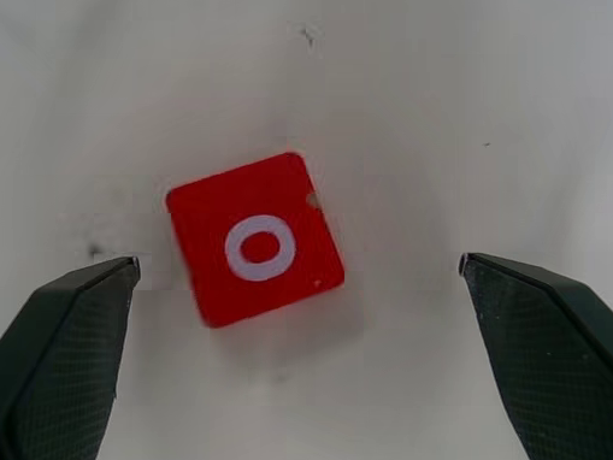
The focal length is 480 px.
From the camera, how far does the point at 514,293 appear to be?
0.085 metres

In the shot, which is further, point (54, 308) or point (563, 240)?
point (563, 240)

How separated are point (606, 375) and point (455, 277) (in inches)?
2.17

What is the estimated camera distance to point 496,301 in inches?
3.64

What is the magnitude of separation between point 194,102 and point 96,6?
3.9cm

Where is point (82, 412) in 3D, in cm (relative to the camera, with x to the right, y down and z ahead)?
(-3.5, 2.9, 7.2)

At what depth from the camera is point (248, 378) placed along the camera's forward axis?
107 mm

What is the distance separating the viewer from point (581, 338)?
0.068 m

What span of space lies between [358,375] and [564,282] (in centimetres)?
4.9

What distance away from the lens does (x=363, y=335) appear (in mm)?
112

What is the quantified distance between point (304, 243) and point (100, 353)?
0.046 metres

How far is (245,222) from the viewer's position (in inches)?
4.09

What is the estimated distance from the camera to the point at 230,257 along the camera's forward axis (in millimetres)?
102

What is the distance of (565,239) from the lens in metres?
0.125

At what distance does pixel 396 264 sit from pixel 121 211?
0.069 meters

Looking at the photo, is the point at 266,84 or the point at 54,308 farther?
the point at 266,84

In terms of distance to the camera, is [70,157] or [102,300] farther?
[70,157]

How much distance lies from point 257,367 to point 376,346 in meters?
0.028

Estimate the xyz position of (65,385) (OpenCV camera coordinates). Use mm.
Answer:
(-35, 22, 66)

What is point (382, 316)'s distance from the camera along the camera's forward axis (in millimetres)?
113

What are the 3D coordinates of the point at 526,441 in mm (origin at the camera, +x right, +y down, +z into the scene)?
(37, 36, 81)
